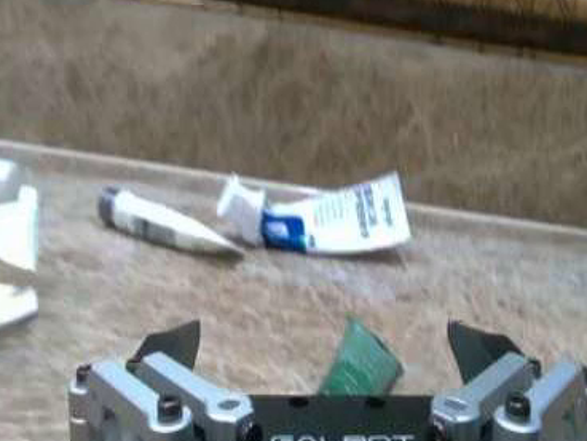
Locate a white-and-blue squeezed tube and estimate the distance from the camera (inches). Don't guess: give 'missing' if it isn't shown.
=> (326, 218), 17.0 inches
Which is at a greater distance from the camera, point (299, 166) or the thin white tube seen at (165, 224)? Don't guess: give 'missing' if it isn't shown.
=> Point (299, 166).
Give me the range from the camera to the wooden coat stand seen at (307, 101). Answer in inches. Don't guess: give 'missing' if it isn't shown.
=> missing
